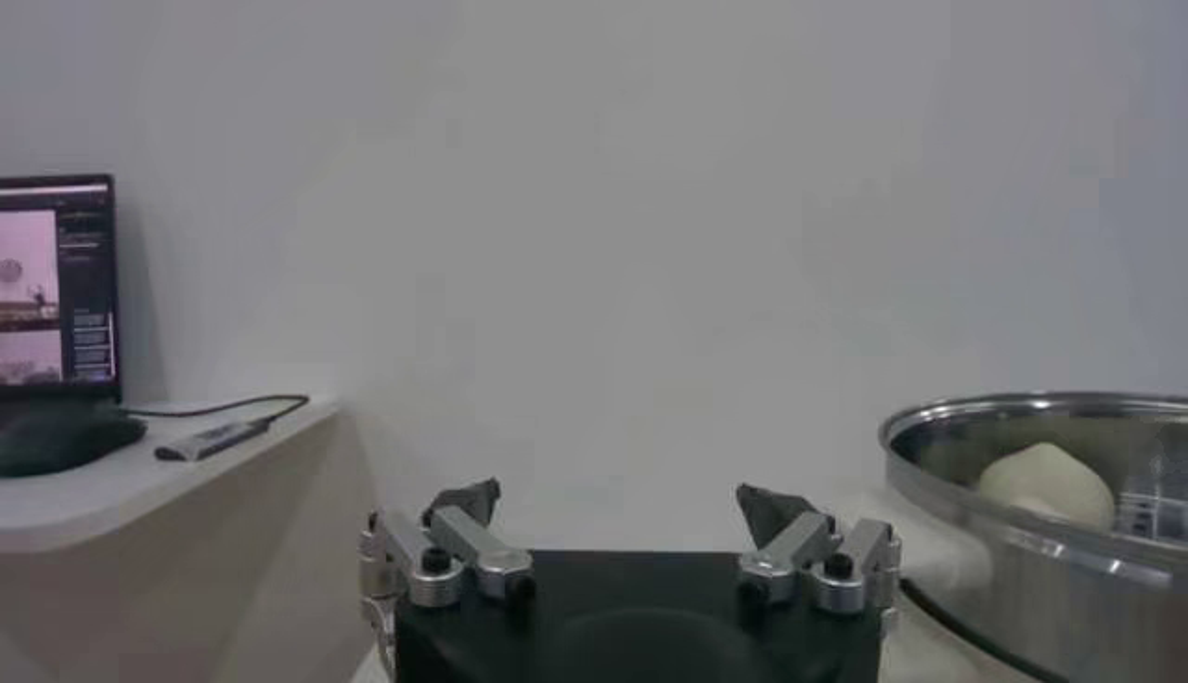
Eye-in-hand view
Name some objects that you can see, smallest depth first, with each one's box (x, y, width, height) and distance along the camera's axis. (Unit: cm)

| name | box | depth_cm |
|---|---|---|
| metal steamer pot | [880, 393, 308, 290] | 24.7 |
| black computer mouse | [0, 408, 147, 69] | 45.2 |
| laptop | [0, 174, 121, 231] | 65.7 |

